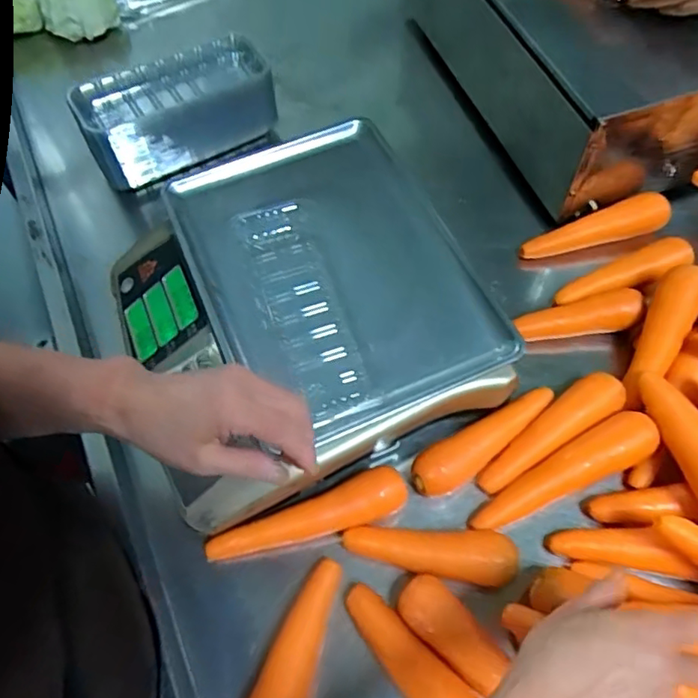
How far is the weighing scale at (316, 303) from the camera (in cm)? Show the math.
Edge pixels: (166, 473), (507, 316)
Physical span ≈ 37.5 cm
Apparent span = √((507 − 166)² + (473 − 316)²) = 375 px
Focal length ≈ 600 px
Depth = focal length × physical span / apparent span = 600 × 37.5 / 375 = 60.0 cm
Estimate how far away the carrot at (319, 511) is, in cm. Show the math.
Edge pixels: (210, 561), (404, 478)
Physical span ≈ 18.9 cm
Apparent span = √((404 − 210)² + (561 − 478)²) = 211 px
Depth = focal length × physical span / apparent span = 600 × 18.9 / 211 = 53.7 cm
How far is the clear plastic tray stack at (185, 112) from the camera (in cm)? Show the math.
Edge pixels: (86, 143), (269, 67)
Physical span ≈ 25.0 cm
Apparent span = √((269 − 86)² + (143 − 67)²) = 198 px
Depth = focal length × physical span / apparent span = 600 × 25.0 / 198 = 75.8 cm
